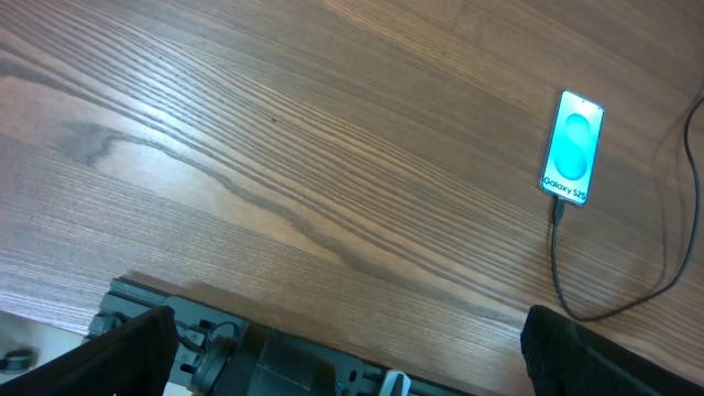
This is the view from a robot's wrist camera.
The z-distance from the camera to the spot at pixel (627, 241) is 0.47 m.
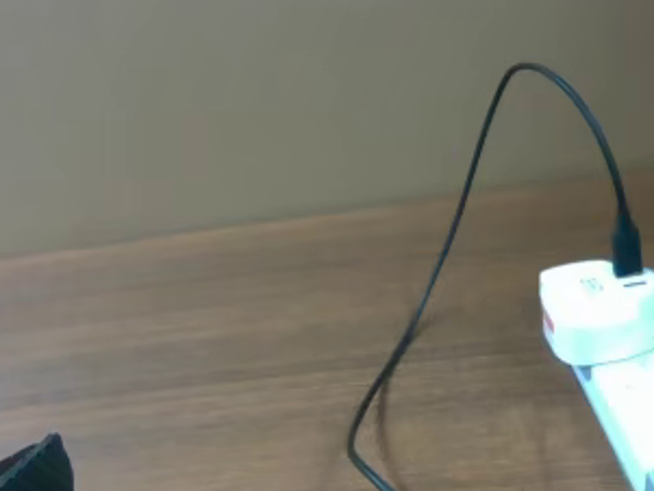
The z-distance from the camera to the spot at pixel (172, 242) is 0.64 m.
